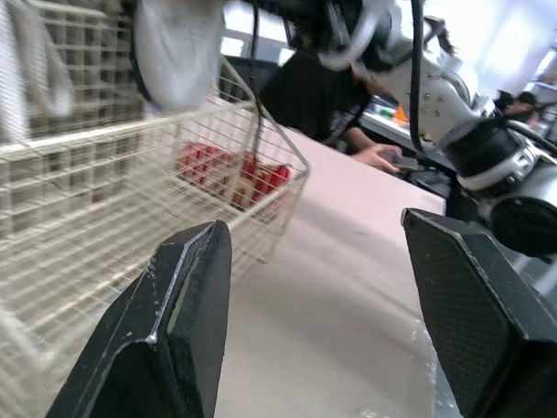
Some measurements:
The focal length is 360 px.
Measured from the camera, the farther of the spot at pixel x=504, y=291 and the spot at pixel x=18, y=56 is the spot at pixel x=18, y=56.
From the lens, the spot at pixel x=443, y=358 is about 7.8 centimetres away.
When the spot at pixel x=212, y=44 and the spot at pixel x=22, y=63 are compared by distance to the camera, the closer is the spot at pixel x=22, y=63.
